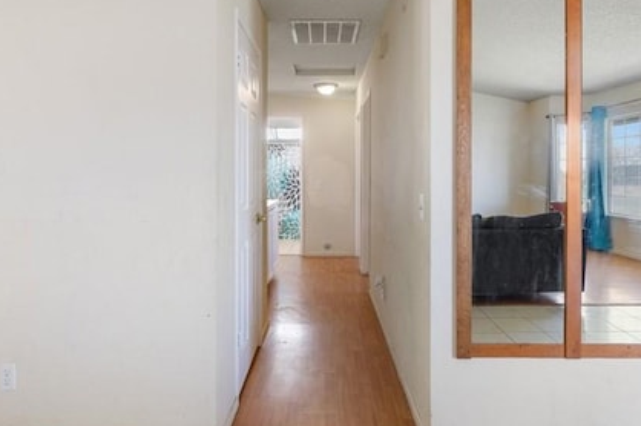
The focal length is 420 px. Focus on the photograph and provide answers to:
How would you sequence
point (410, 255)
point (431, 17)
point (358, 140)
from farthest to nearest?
1. point (358, 140)
2. point (410, 255)
3. point (431, 17)

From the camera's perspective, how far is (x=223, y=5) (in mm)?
1869

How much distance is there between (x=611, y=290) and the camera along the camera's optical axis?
76.1 inches

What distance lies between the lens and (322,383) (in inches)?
100

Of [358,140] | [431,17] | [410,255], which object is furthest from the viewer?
[358,140]

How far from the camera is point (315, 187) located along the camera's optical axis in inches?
251

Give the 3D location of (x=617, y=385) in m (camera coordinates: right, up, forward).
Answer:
(1.30, -0.75, 1.84)

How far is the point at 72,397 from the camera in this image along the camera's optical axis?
192 cm

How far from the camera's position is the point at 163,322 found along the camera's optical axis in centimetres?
188

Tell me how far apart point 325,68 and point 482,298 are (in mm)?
3349

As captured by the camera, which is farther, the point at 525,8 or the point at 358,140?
the point at 358,140

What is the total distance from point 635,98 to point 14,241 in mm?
2868

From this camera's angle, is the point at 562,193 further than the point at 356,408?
No

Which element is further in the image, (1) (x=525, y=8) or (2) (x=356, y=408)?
(2) (x=356, y=408)

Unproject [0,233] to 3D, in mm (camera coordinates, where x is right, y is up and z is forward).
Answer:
(-1383, -82, 1871)

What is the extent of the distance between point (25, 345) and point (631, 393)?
264cm

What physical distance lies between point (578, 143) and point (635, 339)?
2.98 ft

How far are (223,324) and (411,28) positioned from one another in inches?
69.0

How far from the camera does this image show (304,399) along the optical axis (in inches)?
93.3

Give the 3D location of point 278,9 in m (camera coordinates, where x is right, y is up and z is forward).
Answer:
(-0.30, 1.49, 2.95)

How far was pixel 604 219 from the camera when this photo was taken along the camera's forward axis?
195cm

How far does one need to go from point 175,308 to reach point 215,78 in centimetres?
101

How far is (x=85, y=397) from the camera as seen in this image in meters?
1.92
